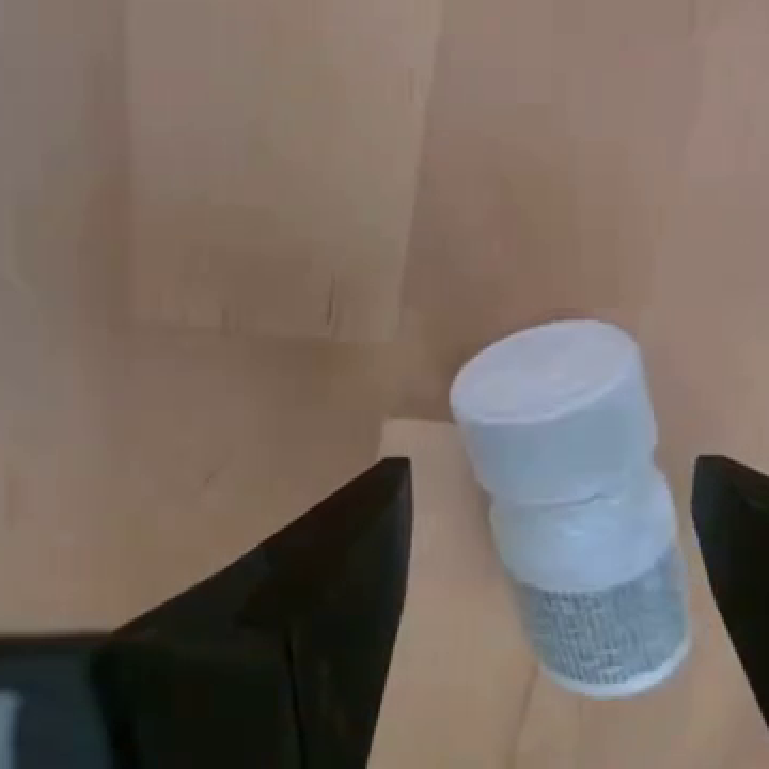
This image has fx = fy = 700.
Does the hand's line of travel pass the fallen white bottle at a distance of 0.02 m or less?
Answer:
Yes.
